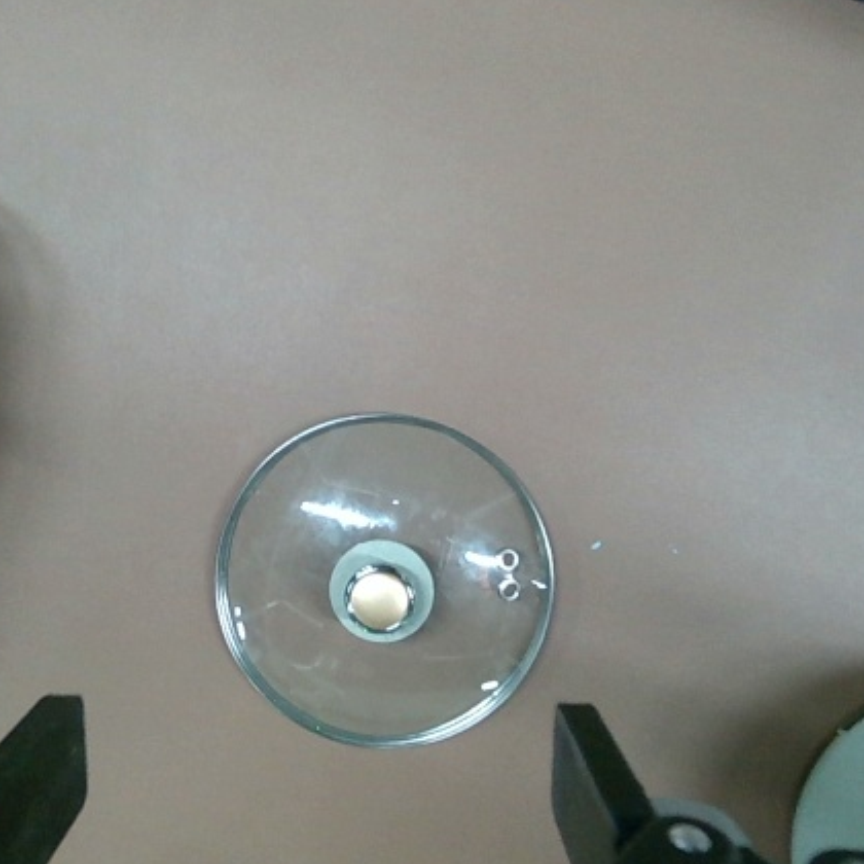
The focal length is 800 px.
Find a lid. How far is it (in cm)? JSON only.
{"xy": [385, 554], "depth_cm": 53.3}
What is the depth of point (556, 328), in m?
0.56
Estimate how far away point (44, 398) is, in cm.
58.2
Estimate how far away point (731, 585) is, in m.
0.56
